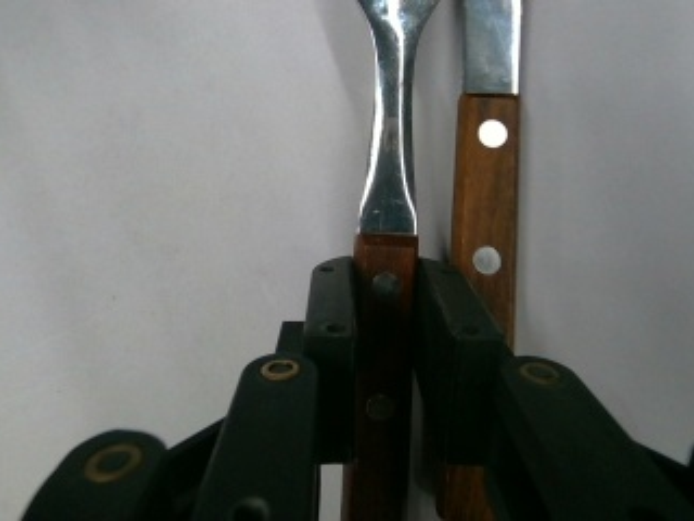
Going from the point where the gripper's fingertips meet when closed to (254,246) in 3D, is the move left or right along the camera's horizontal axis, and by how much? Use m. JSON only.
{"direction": "left", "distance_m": 0.029}

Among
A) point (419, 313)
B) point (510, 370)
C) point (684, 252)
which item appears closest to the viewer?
point (510, 370)

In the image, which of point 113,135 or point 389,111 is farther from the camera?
point 113,135

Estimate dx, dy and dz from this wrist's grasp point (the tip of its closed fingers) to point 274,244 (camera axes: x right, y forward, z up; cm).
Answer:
(-2.4, 0.4, 1.1)

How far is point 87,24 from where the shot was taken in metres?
0.12

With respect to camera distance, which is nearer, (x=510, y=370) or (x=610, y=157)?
(x=510, y=370)

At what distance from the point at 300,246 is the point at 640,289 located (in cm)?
8.0

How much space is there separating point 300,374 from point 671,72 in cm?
10.7

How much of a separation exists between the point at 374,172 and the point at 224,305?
5.4 centimetres

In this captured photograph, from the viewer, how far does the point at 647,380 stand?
111mm

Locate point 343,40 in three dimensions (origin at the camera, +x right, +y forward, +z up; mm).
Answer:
(-1, 113, 53)

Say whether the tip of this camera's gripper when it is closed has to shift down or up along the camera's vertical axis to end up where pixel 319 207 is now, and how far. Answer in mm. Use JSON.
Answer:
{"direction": "up", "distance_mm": 19}

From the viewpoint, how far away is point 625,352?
0.11 meters

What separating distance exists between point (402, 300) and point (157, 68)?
0.09 meters

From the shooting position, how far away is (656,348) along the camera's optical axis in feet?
0.36

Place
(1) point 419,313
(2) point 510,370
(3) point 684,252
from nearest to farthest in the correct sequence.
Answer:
(2) point 510,370
(1) point 419,313
(3) point 684,252

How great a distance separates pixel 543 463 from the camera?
0.169ft

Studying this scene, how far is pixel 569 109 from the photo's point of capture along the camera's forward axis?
4.30 inches

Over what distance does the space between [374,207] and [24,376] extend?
10.7 cm

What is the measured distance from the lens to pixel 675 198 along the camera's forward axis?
4.26 inches

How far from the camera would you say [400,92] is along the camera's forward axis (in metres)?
0.09

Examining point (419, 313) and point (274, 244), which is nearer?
point (419, 313)

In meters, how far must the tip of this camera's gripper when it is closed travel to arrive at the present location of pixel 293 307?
0.02

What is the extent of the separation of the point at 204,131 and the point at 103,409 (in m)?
0.08

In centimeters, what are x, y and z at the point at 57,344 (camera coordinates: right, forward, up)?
(-7.7, 12.3, -2.2)

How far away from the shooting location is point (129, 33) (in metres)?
0.12

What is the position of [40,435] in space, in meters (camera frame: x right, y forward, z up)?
(-0.083, 0.125, -0.047)
